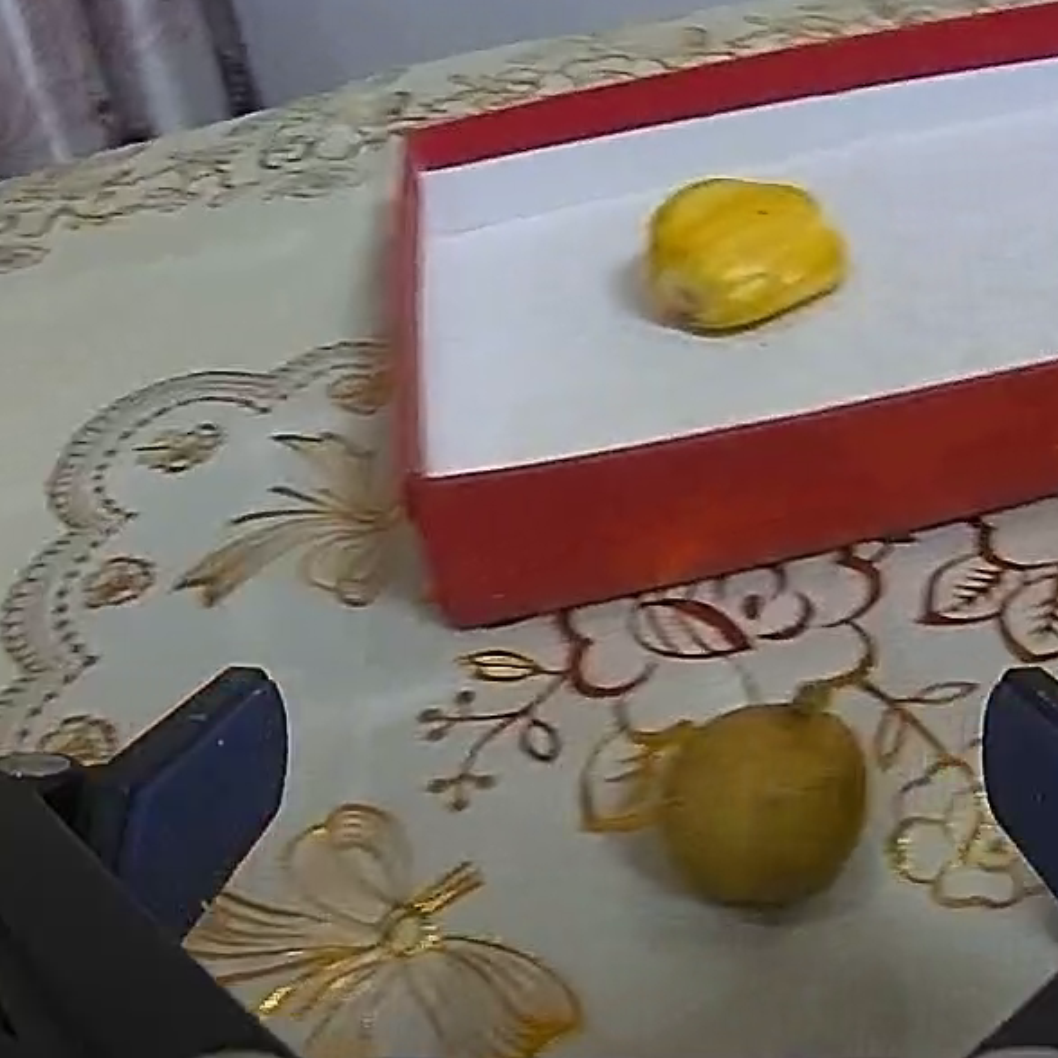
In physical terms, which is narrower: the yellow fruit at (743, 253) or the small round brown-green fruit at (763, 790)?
small round brown-green fruit

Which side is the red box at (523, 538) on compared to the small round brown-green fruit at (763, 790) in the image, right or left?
left

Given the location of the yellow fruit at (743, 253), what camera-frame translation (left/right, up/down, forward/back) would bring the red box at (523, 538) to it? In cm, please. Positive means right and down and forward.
4.4, -5.6, 7.7

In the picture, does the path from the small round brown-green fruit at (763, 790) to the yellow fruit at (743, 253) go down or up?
up

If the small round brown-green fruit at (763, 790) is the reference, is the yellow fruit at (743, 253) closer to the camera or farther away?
farther

